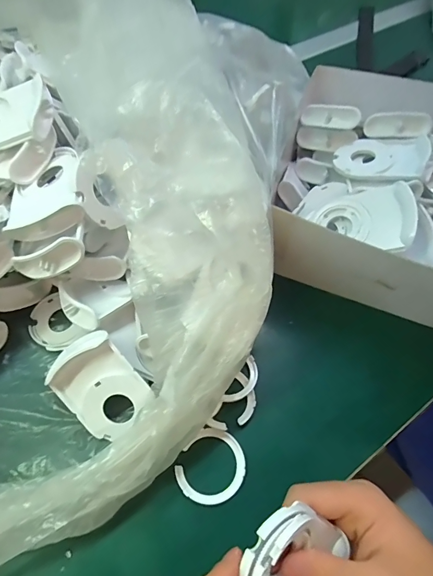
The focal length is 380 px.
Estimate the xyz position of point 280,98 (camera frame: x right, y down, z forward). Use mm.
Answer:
(59, -175, 351)

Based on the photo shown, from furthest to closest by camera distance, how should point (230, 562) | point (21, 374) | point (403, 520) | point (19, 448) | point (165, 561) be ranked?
point (21, 374) → point (19, 448) → point (165, 561) → point (403, 520) → point (230, 562)

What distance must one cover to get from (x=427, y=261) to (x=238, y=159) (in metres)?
0.176

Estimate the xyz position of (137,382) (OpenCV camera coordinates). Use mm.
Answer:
(-57, 69, 277)

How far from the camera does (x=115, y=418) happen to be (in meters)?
0.301

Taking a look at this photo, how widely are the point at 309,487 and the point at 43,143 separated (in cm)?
30.0

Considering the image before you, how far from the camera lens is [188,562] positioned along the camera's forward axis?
9.90 inches

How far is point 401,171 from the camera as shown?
343 millimetres

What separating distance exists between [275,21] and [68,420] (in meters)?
0.950

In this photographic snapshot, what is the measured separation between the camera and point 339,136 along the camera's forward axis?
371 mm

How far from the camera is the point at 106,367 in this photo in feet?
0.914

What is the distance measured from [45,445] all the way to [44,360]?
0.070 metres

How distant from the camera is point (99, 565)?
0.248 metres

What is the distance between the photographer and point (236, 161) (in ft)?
0.847

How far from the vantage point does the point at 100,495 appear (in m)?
0.232

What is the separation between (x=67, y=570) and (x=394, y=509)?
0.211 meters

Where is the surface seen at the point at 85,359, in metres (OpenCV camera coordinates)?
(-0.096, 0.052, 0.278)

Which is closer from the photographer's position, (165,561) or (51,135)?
(165,561)

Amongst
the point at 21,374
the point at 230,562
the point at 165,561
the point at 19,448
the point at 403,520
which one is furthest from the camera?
the point at 21,374

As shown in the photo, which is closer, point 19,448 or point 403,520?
point 403,520

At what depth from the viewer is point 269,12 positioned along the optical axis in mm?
870

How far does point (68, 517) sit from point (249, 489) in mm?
122
